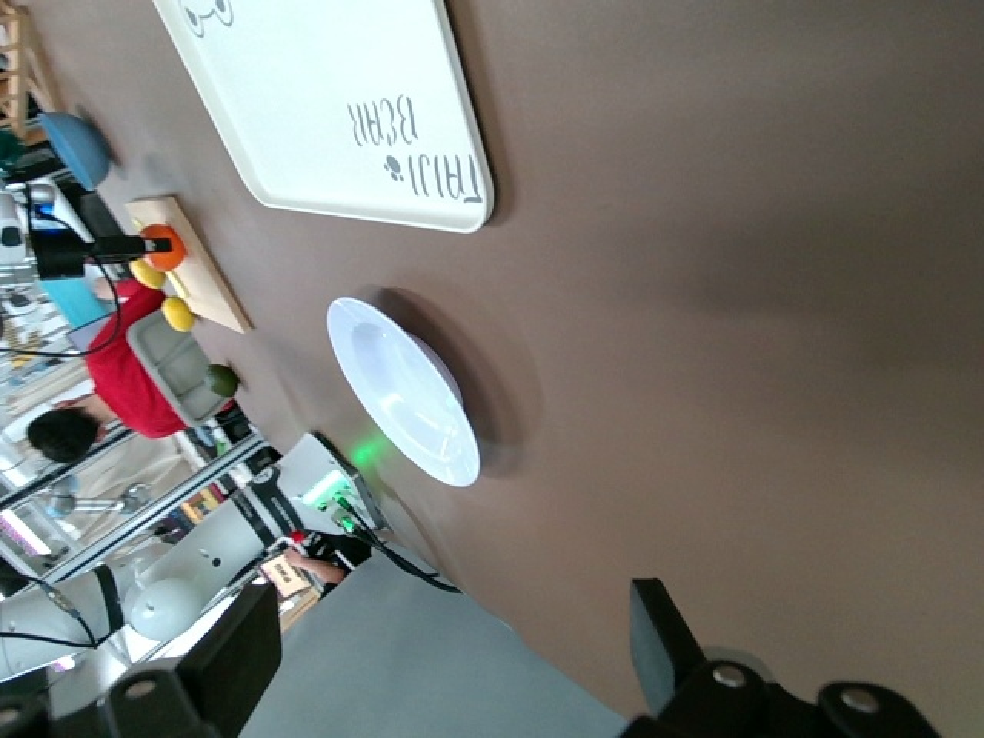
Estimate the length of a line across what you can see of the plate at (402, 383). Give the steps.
Real span ≈ 21.1 cm
Edge pixels: (335, 300), (475, 476)
Apparent span = √((475 - 335)² + (476 - 300)²) = 225 px
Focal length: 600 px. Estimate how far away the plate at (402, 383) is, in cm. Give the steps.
Distance = focal length × real span / apparent span = 600 × 21.1 / 225 = 56.3 cm
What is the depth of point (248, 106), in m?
0.53
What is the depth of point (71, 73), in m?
0.92
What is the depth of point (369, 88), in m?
0.39
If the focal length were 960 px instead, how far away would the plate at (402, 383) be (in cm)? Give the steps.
Distance = focal length × real span / apparent span = 960 × 21.1 / 225 = 90.0 cm
